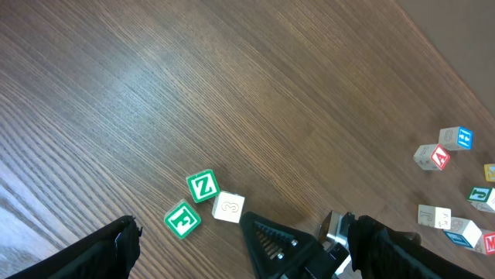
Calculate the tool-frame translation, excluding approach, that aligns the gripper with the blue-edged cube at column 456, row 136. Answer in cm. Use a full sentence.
To line the gripper up with the blue-edged cube at column 456, row 136 in its own frame, it should move 32.7 centimetres right and 9.3 centimetres down.

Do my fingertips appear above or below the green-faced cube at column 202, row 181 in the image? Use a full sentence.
The fingertips appear below the green-faced cube at column 202, row 181 in the image.

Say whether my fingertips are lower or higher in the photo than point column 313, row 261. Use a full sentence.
In the photo, the fingertips appear higher than point column 313, row 261.

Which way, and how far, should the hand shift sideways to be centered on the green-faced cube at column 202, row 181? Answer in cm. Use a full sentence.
The lateral move that lines the hand up with the green-faced cube at column 202, row 181 is 5.0 centimetres left.

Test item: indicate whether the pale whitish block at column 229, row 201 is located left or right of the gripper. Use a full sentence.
From the hand's current position, the pale whitish block at column 229, row 201 is to the left.

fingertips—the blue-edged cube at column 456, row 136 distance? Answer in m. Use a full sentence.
Measured at the fingertips, my distance to the blue-edged cube at column 456, row 136 is 0.442 metres.

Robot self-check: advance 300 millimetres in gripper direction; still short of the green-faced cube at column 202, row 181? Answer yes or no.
no

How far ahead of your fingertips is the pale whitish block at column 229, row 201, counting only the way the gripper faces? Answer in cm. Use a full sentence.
Along where the gripper points, the separation between its tips and the pale whitish block at column 229, row 201 is 15.4 centimetres.

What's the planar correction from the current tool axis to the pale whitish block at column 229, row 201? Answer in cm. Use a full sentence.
To line the gripper up with the pale whitish block at column 229, row 201 in its own frame, it should move 2.1 centimetres left and 11.6 centimetres down.

